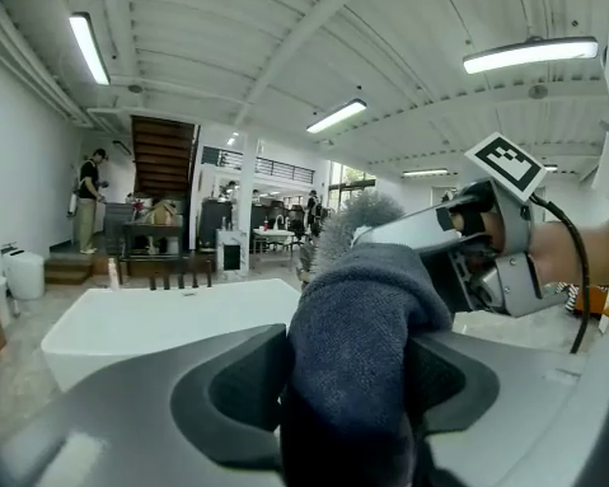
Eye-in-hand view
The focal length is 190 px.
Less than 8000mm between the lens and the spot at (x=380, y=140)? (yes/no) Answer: yes
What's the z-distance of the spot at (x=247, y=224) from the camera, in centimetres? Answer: 341.8cm
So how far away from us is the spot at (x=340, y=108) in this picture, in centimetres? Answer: 213.7cm
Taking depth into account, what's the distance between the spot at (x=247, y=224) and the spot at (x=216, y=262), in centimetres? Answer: 83.2cm
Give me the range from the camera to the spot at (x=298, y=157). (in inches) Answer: 191.5in
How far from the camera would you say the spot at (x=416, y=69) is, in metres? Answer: 1.383m
